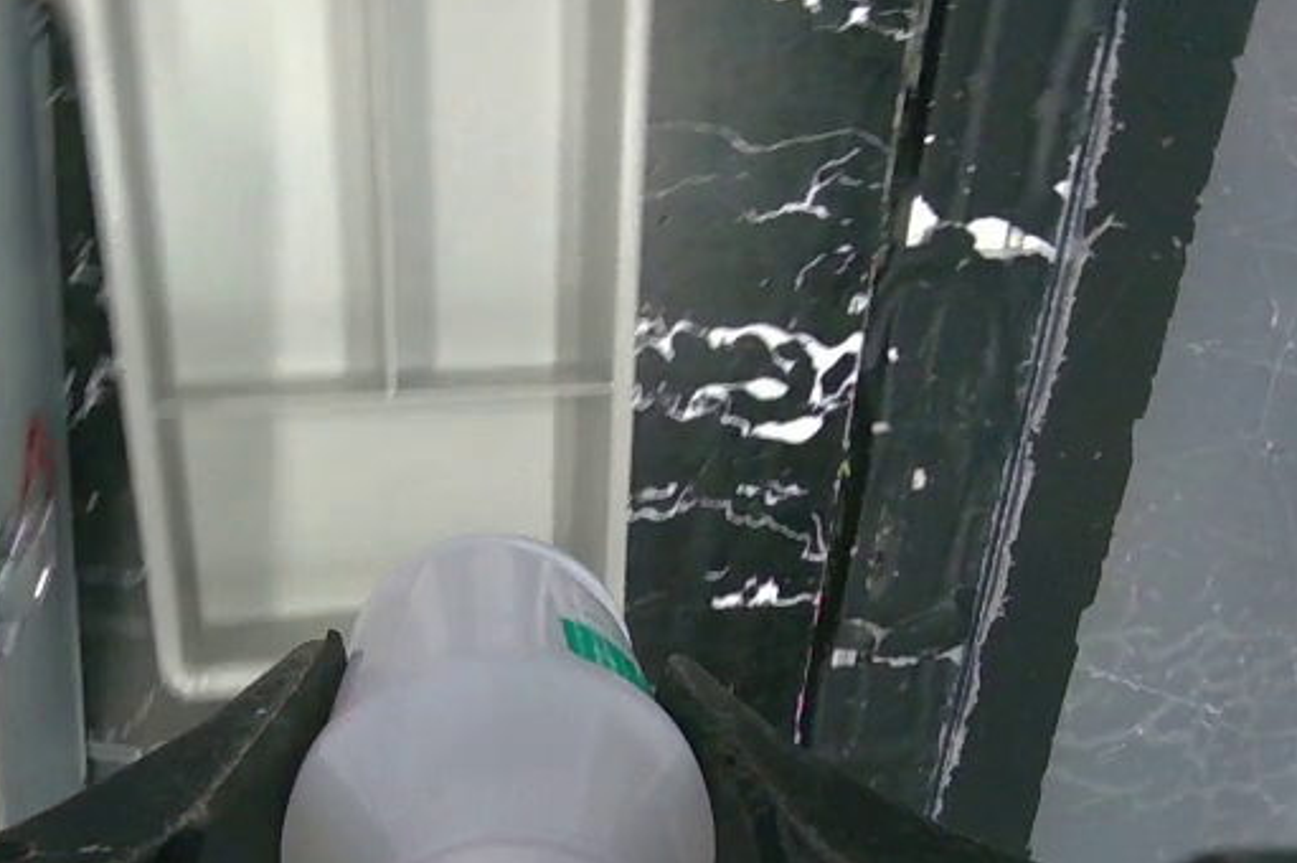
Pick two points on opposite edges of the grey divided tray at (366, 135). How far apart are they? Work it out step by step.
Real size ≈ 16.0 cm
Opposite edges: (112, 313), (633, 313)
Size in the image = 633 - 112 = 521 px
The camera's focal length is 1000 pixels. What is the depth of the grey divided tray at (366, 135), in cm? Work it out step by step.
Depth = focal length × real size / size in the image = 1000 × 16.0 / 521 = 30.7 cm
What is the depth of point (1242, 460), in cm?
41.0
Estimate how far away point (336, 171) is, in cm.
28.9
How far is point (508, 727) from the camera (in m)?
0.096
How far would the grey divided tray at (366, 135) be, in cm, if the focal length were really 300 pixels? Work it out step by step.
Depth = focal length × real size / size in the image = 300 × 16.0 / 521 = 9.2 cm
